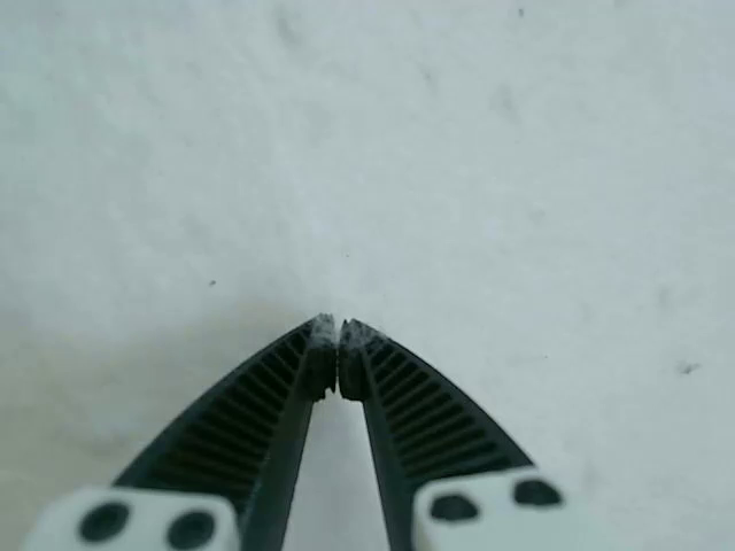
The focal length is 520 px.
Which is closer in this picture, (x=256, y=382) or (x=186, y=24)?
(x=256, y=382)

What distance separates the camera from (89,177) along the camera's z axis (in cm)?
15.4

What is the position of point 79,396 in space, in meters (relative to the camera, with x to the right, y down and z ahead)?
(-0.081, 0.037, 0.152)

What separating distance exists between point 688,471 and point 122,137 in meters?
0.211

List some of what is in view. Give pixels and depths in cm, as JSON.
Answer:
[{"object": "white bench", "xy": [482, 138], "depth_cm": 17.1}]

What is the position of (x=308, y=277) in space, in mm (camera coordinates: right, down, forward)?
(-16, 3, 161)

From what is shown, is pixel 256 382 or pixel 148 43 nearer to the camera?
pixel 256 382

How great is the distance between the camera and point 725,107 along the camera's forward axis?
0.601 feet

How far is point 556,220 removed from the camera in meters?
0.173

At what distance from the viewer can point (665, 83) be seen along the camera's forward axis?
0.594 feet

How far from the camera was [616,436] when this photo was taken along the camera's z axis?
172 millimetres

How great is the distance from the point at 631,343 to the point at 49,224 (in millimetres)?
185

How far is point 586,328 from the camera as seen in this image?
0.172 meters

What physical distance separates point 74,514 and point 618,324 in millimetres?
162

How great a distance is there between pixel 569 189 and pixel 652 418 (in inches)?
3.18

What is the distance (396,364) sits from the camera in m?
0.118

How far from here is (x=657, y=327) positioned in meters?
0.176
